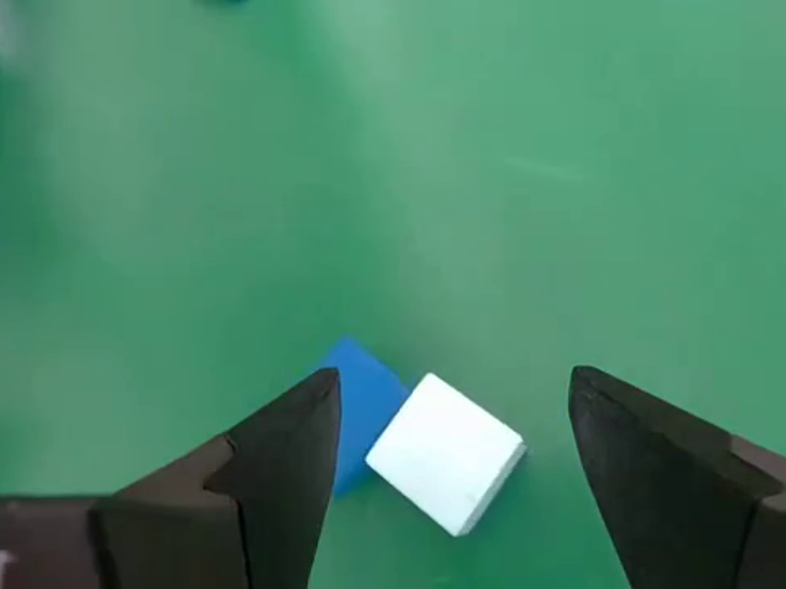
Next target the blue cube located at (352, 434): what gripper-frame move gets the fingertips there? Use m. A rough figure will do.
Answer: Left 0.02 meters, then down 0.03 meters, then forward 0.03 meters
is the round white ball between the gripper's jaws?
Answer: there's a white thing between the jaws, but it's a block with flat sides, not a round ball.
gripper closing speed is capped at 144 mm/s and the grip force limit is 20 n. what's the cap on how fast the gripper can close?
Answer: 144 mm/s
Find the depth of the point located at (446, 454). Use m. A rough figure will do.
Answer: Approximately 0.13 meters
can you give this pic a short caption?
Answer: a white block and a blue block sit between a gripper's dark jaws.
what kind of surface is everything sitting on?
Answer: it's a plain, smooth green surface with a few soft reflections.
